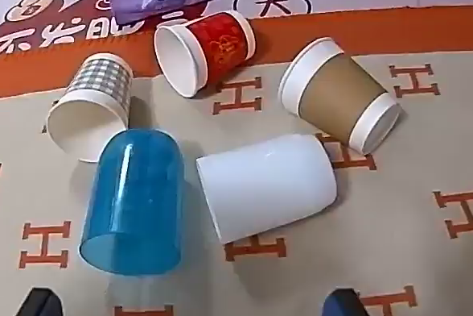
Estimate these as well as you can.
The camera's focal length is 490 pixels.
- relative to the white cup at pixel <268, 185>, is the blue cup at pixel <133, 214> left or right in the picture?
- left
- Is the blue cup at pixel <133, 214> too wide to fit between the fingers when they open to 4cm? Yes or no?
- yes
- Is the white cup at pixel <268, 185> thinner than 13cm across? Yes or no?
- yes
